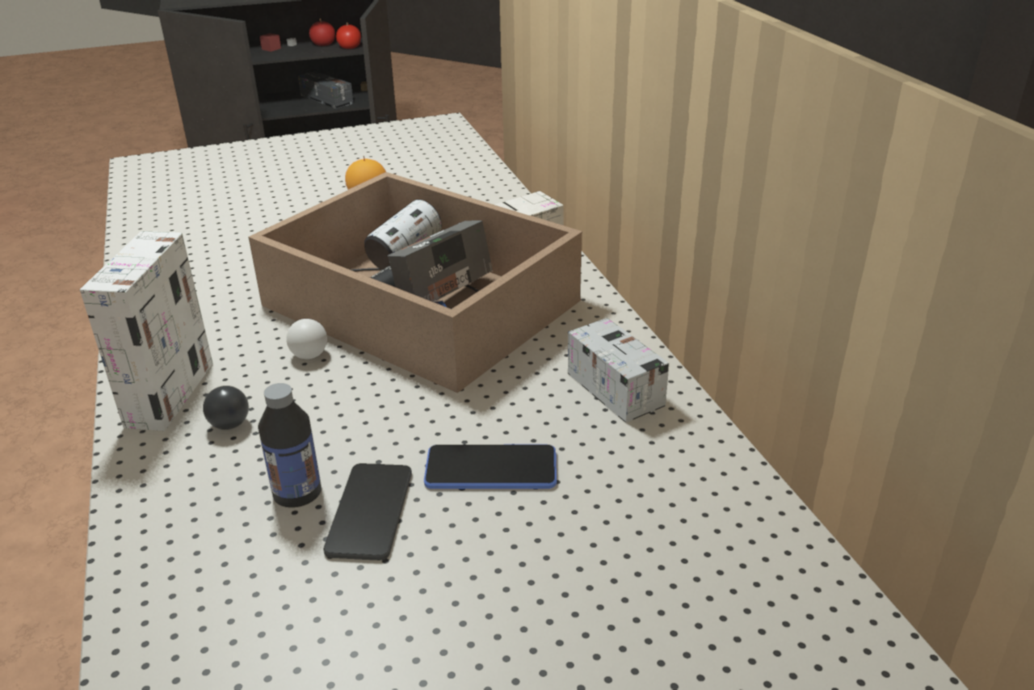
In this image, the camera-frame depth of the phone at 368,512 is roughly 105.3 centimetres.
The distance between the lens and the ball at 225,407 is 116.2 centimetres.
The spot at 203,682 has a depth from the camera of 87.6 centimetres.
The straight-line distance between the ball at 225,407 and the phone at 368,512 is 25.1 centimetres.
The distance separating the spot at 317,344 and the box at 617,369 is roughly 42.8 centimetres.
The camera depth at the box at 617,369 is 117.3 centimetres.
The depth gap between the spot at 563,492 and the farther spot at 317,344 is 21.5 centimetres.
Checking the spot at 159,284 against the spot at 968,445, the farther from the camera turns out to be the spot at 159,284.
